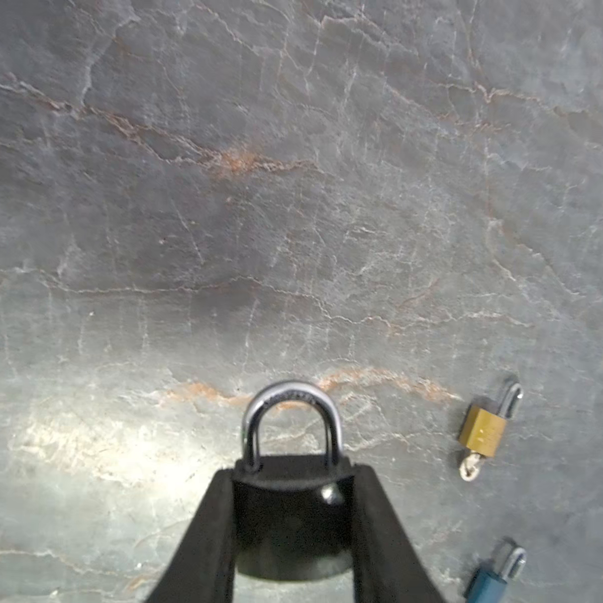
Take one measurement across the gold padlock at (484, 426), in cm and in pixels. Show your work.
Real span ≈ 2.6 cm
Edge pixels: (466, 418), (502, 435)
Span in the image = √((502 - 466)² + (435 - 418)²) = 40 px
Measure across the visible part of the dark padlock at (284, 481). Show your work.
Real span ≈ 3.0 cm
Edge pixels: (233, 481), (352, 481)
Span in the image = 352 - 233 = 119 px
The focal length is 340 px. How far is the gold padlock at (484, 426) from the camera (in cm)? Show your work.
Depth = focal length × real span / span in the image = 340 × 2.6 / 40 = 22.1 cm
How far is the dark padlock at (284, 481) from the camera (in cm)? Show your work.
Depth = focal length × real span / span in the image = 340 × 3.0 / 119 = 8.6 cm
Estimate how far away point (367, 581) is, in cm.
7.1
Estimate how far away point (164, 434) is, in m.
0.15
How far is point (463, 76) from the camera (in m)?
0.19
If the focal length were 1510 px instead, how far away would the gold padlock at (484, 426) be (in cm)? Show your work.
Depth = focal length × real span / span in the image = 1510 × 2.6 / 40 = 98.2 cm
